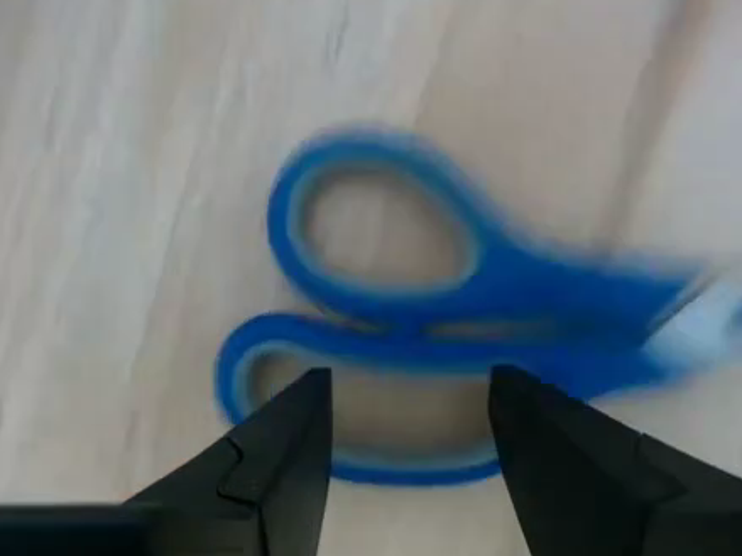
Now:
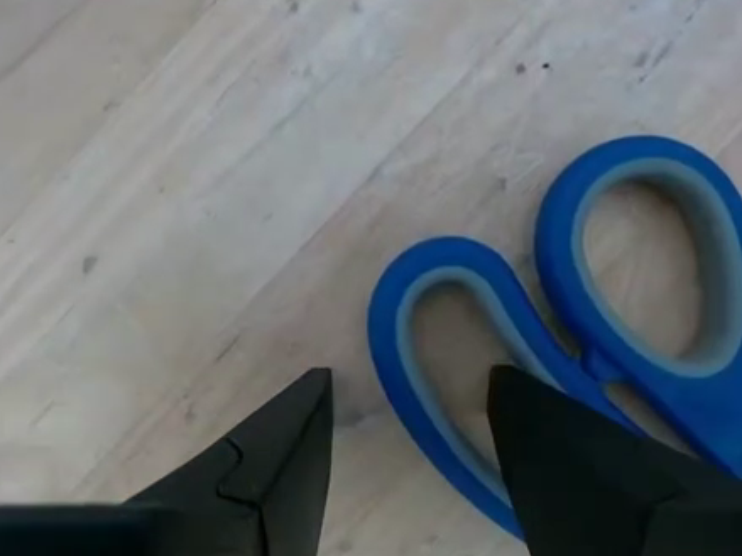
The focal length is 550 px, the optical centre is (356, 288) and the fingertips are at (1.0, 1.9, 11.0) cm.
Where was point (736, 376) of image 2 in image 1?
[505, 247]
